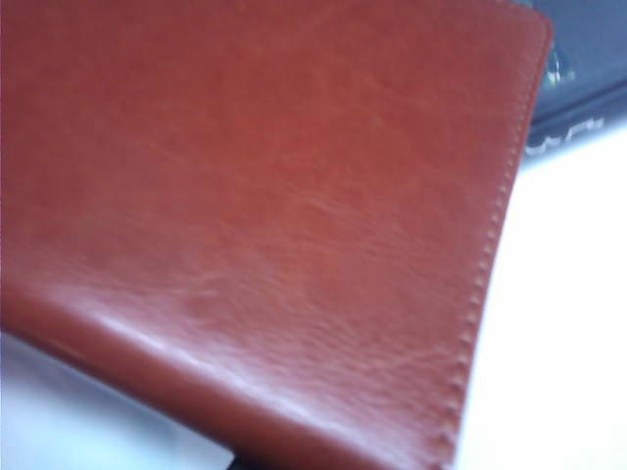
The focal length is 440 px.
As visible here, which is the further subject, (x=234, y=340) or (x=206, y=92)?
(x=206, y=92)

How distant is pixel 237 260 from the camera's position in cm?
8.4

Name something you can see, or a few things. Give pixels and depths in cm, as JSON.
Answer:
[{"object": "black book", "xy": [584, 70], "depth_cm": 15.4}]

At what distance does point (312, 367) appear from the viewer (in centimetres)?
7.6

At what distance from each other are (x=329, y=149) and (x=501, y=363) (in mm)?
115

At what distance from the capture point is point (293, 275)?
84 millimetres

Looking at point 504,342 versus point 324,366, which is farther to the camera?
point 504,342

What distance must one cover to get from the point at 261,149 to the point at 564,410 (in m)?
0.144

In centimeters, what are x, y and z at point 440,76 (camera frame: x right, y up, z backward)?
(3.3, 4.3, -12.1)

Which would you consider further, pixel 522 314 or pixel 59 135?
pixel 522 314

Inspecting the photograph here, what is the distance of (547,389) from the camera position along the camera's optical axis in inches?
6.38

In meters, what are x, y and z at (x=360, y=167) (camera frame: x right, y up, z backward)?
(0.009, 0.015, -0.100)

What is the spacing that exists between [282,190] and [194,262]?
0.077 ft

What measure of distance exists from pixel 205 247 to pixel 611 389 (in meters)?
0.154

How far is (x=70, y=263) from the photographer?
8.2cm

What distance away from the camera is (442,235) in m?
0.096

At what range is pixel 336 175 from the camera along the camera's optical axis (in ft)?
0.318

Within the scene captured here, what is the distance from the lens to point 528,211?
0.174 meters
